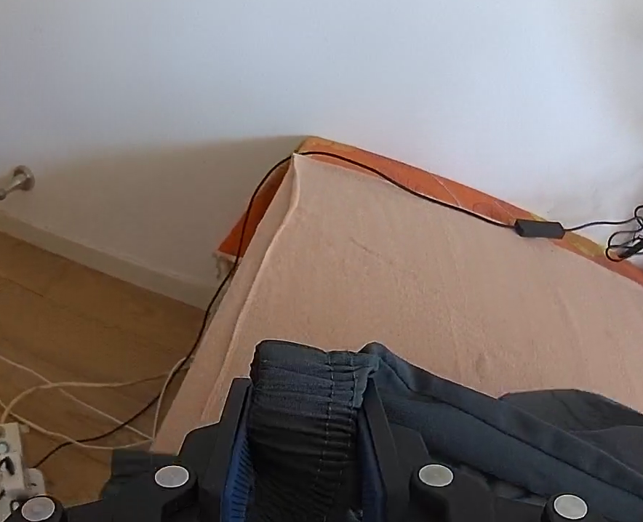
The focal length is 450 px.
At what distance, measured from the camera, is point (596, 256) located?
0.536 m

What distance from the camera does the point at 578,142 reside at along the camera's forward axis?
0.513 meters

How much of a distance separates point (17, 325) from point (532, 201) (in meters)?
0.787

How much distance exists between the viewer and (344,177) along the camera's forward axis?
1.534ft

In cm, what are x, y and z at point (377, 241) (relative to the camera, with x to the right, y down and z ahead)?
(4.7, -1.7, 38.0)

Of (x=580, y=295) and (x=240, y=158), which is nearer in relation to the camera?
(x=580, y=295)

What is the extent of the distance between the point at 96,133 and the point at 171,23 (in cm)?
21.1

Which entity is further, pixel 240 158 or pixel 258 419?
pixel 240 158

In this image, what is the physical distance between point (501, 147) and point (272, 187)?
0.303m

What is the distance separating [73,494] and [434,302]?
18.33 inches

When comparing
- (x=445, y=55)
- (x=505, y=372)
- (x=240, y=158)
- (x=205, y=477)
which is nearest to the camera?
(x=205, y=477)

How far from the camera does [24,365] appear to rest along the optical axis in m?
0.529

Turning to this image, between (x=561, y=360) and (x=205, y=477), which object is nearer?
(x=205, y=477)

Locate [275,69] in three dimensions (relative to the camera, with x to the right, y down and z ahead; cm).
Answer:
(-5.7, -24.2, 52.6)

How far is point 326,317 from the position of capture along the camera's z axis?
0.287 m

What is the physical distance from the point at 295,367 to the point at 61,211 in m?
0.731

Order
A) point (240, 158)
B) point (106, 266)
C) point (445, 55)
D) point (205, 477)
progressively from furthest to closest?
point (106, 266), point (240, 158), point (445, 55), point (205, 477)

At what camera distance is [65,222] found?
69.5 cm

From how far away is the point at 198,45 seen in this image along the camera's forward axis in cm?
51.7

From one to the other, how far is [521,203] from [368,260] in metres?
0.336

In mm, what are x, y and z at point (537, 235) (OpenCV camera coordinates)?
(261, -32, 497)

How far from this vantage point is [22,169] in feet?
2.128

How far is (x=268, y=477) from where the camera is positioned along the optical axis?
0.105m
